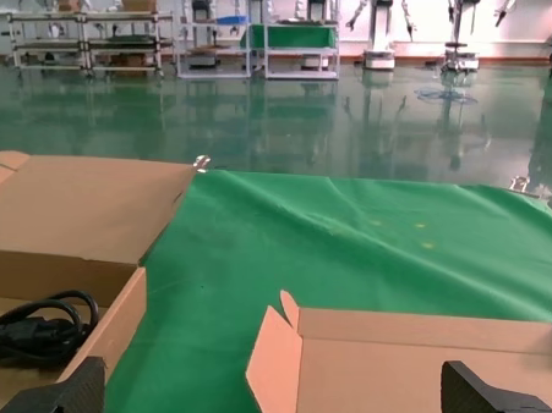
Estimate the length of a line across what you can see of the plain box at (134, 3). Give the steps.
Physical size ≈ 38.6 cm
Endpoints: (121, 3), (156, 3)
Size in pixels = 156 − 121 = 35 px
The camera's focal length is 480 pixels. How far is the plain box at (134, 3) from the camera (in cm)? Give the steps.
Distance from the camera = focal length × physical size / size in pixels = 480 × 38.6 / 35 = 529.4 cm
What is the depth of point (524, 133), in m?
3.652
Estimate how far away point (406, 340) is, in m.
0.440
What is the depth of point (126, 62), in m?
5.712
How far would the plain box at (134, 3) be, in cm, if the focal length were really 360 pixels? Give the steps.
Distance from the camera = focal length × physical size / size in pixels = 360 × 38.6 / 35 = 397.0 cm
